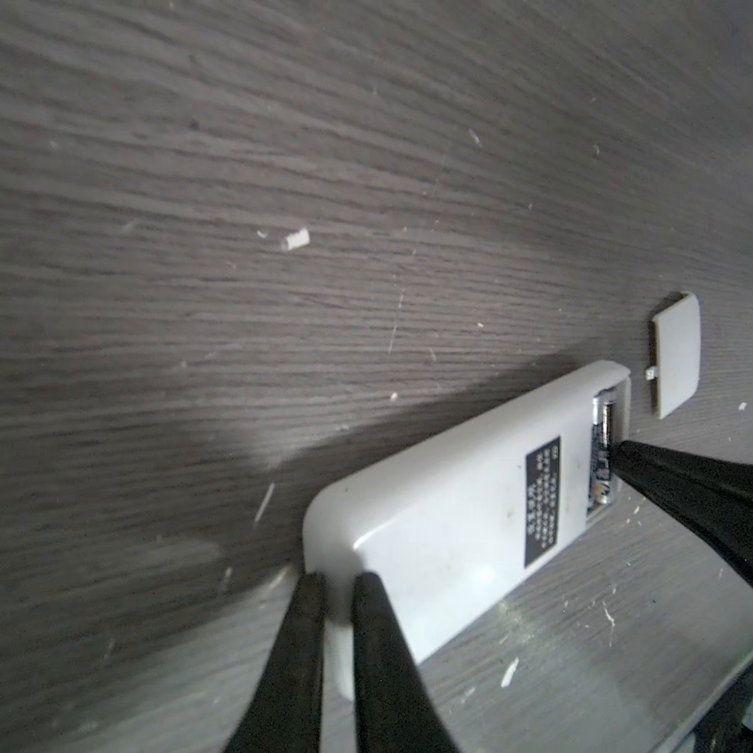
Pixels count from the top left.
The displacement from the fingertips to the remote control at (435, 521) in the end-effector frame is 2.6 cm right, 1.0 cm up and 1.3 cm forward.
